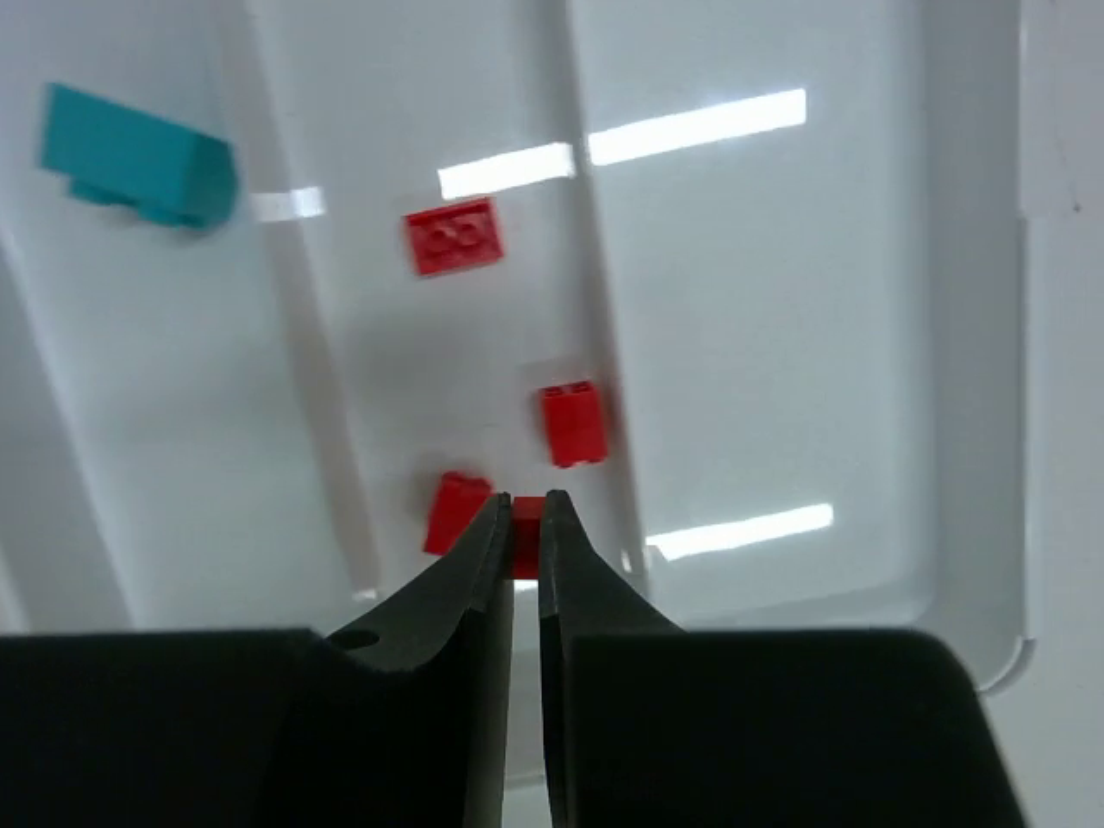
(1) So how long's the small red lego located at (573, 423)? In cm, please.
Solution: Approx. 2.2 cm
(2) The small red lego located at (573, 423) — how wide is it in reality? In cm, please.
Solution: Approx. 1.6 cm
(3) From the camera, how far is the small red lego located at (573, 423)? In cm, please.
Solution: Approx. 19.4 cm
